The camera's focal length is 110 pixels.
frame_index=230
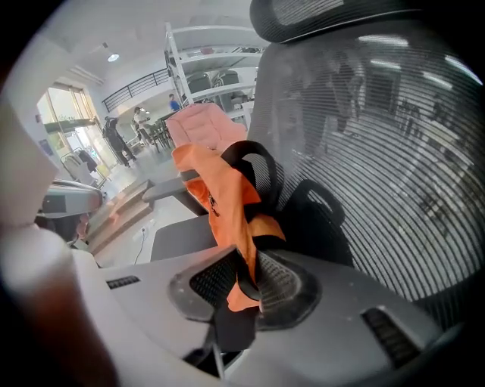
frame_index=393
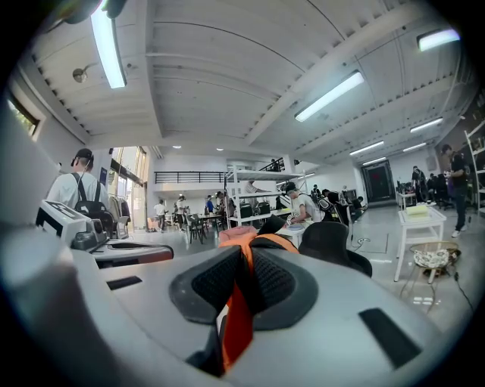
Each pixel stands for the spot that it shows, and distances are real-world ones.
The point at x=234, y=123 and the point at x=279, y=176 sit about 1.617 metres from each other.
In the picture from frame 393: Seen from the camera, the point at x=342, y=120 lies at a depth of 1.973 metres.
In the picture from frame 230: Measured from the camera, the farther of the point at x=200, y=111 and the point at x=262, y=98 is the point at x=200, y=111.
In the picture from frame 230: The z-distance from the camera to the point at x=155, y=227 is 1.106 metres.
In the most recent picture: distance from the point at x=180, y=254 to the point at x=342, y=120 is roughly 4.999 metres
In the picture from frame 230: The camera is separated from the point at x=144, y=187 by 1.408 metres.
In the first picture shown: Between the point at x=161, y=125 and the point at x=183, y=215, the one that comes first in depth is the point at x=183, y=215.
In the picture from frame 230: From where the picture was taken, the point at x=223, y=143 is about 1.183 metres away.
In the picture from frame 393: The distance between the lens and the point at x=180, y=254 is 2.230 metres.
